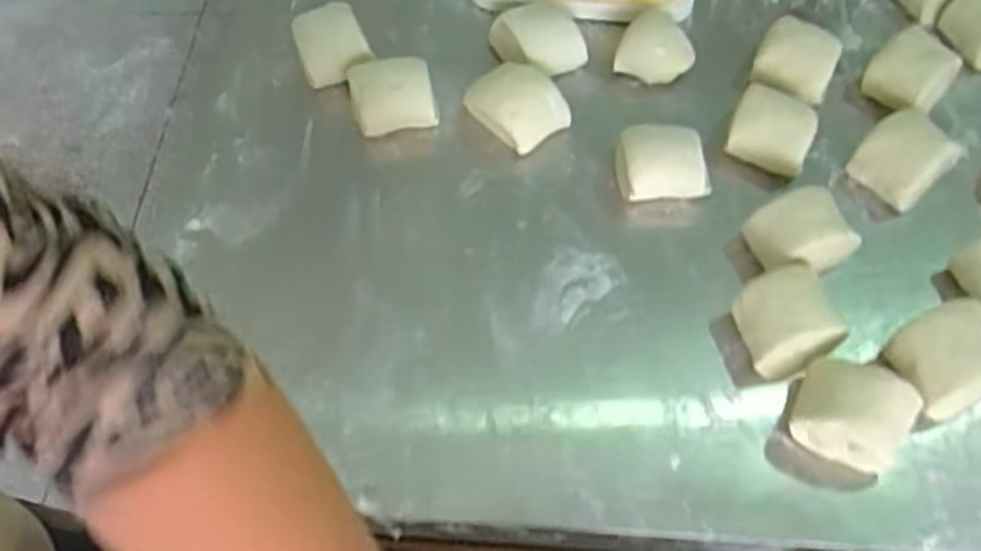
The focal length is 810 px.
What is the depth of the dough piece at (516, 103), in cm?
62.6
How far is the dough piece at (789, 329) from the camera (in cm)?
52.8
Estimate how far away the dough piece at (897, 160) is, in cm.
59.2
